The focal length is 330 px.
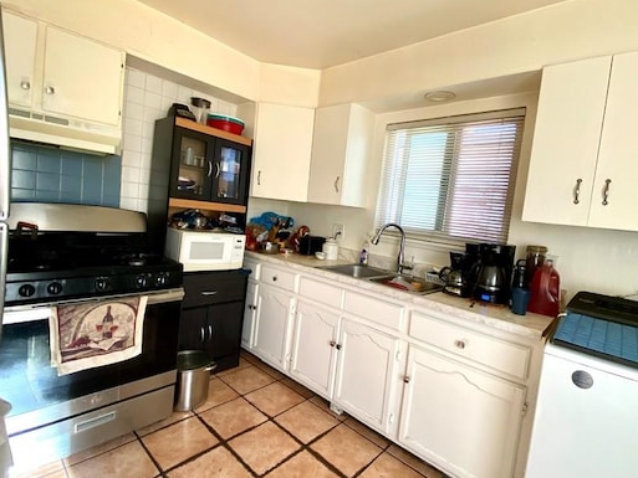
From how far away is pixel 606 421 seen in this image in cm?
103

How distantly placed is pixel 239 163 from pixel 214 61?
0.73 m

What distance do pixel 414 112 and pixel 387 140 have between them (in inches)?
11.6

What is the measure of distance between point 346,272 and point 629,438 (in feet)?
5.25

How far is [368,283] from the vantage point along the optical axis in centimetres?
188

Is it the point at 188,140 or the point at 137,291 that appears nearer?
the point at 137,291

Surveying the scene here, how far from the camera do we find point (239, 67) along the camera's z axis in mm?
2526

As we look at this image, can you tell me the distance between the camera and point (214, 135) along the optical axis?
94.9 inches

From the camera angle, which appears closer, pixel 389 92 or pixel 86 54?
pixel 86 54

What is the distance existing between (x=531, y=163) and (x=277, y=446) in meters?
1.95

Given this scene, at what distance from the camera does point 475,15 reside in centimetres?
169

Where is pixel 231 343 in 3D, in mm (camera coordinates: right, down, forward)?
(-625, 760, 2464)

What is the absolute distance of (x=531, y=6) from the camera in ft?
5.14

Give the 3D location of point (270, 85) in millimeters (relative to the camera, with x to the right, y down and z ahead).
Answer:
(-379, -1239, 2658)

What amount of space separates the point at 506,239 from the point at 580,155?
2.09ft

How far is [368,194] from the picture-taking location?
105 inches

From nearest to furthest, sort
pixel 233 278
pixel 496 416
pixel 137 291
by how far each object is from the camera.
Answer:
pixel 496 416, pixel 137 291, pixel 233 278

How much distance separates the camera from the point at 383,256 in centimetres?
254

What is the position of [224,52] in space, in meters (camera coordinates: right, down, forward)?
(-0.68, -1.36, 2.43)

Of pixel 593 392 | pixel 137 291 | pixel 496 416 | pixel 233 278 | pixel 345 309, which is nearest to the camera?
pixel 593 392

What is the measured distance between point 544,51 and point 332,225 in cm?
184

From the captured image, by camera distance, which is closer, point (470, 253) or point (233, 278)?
point (470, 253)

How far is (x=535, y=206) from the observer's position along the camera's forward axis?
1565mm
